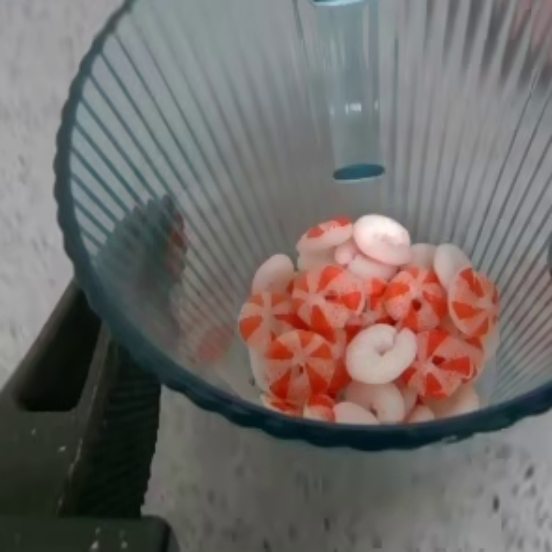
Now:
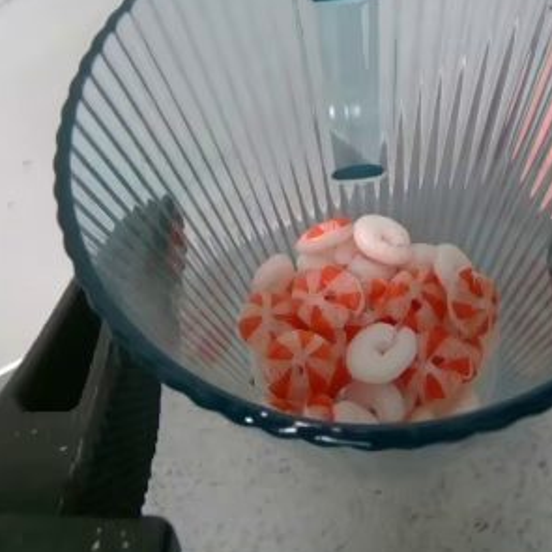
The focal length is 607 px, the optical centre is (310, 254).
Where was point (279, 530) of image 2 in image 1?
[17, 320]
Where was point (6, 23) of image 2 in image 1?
out of view
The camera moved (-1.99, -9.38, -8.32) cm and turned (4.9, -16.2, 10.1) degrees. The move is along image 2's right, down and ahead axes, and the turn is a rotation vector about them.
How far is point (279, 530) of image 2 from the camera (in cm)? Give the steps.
Match in image 1: (17, 320)
Lens distortion: small
Without the rotation = (17, 320) rotated by (-4.9, 16.2, -10.1) degrees = (223, 398)
Disparity in y = 398 - 530 = -132 px
Pixels from centre = 398 - 254 = 144 px
Depth = (focal length * move down - pixels from centre * move ahead) / disparity = (607 * (-9.38) - 144 * (-8.32)) / (-132) = (-5693.66 - (-1198.08)) / (-132) = -4495.58 / (-132) = 34.1 cm
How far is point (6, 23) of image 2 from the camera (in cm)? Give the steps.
Match in image 1: out of view, so can't triangulate
Depth: about 26.0 cm
